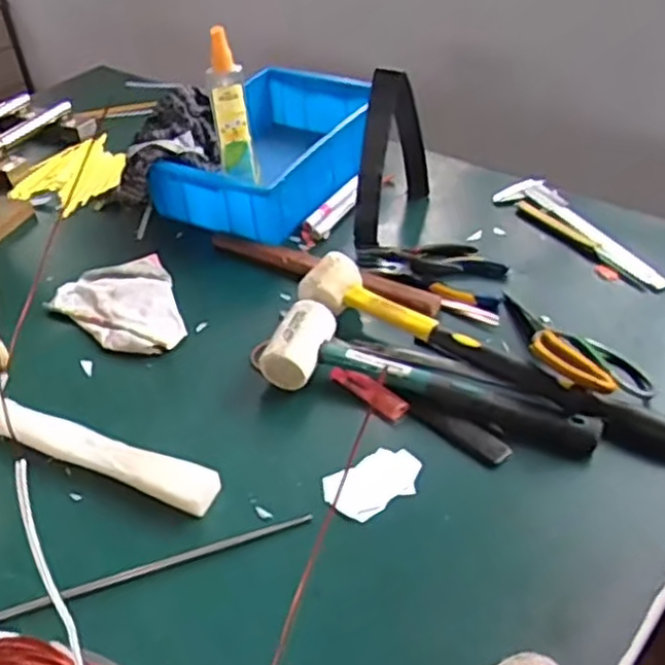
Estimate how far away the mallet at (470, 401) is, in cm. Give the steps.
Opposite edges: (252, 352), (601, 429)
Real size: about 30.7 cm
Size in the image = sqrt((601 - 252)^2 + (429 - 352)^2) = 357 px
Focal length: about 740 px
Depth = focal length * real size / size in the image = 740 * 30.7 / 357 = 63.6 cm
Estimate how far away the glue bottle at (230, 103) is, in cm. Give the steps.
Opposite edges: (216, 24), (241, 179)
Real size: about 17.6 cm
Size in the image = sqrt((241 - 216)^2 + (179 - 24)^2) = 157 px
Depth = focal length * real size / size in the image = 740 * 17.6 / 157 = 83.0 cm
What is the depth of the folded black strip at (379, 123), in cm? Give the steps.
Opposite edges: (394, 69), (374, 247)
Real size: about 20.1 cm
Size in the image = sqrt((394 - 374)^2 + (247 - 69)^2) = 179 px
Depth = focal length * real size / size in the image = 740 * 20.1 / 179 = 83.1 cm
